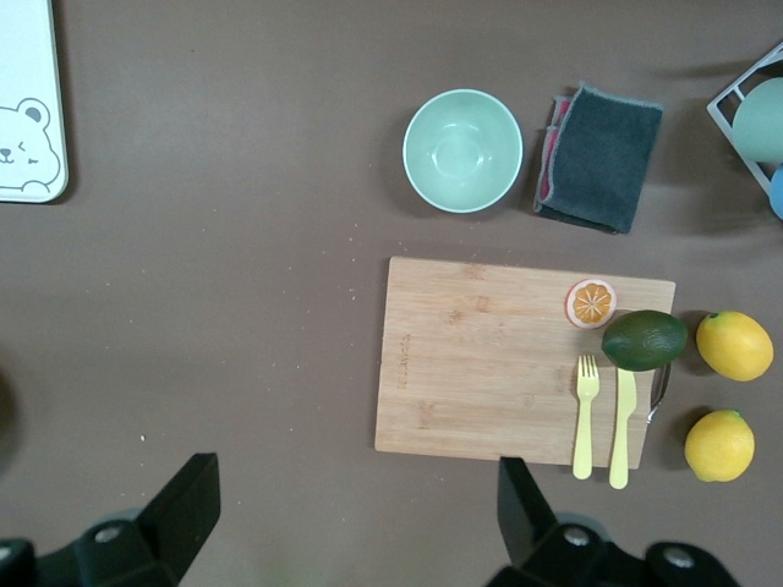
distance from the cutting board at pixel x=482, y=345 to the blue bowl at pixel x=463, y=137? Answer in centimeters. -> 23.4 cm.
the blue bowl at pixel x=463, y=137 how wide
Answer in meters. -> 0.119 m.
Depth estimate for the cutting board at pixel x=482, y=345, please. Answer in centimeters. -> 55.1 cm.
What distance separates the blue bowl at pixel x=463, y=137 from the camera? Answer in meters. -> 0.507 m.
